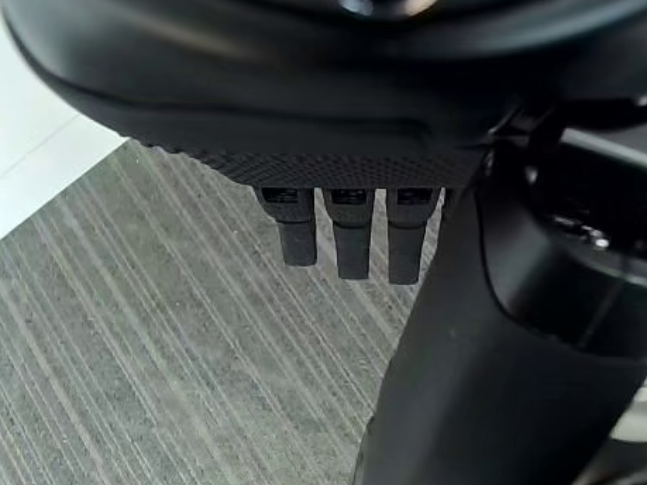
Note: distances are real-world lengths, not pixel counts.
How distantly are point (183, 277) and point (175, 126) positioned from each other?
2.089 ft

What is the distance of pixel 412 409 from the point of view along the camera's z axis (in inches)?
2.93

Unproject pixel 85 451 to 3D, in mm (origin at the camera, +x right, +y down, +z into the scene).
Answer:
(-342, 306, 663)

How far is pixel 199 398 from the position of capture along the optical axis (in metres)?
0.64

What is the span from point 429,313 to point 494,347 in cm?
1.3

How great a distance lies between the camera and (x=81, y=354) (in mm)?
688

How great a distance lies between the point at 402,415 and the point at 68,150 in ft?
2.55

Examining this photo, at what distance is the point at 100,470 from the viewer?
0.65 metres

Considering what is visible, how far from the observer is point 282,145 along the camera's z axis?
0.223 ft

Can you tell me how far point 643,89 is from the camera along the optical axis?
4.8cm

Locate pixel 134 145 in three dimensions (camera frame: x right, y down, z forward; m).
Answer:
(-0.290, -0.149, 0.723)

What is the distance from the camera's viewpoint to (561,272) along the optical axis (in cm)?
5.0

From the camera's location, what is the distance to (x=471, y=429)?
0.07 m

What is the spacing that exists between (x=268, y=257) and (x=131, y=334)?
23.4 centimetres

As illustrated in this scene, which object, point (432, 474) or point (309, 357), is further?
point (309, 357)

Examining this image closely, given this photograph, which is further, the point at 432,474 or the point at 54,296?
the point at 54,296

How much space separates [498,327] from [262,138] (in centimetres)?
4.4

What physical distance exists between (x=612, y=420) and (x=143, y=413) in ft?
2.31

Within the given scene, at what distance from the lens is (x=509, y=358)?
0.06 m

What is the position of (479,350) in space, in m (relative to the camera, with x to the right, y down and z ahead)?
(0.023, 0.016, 0.060)
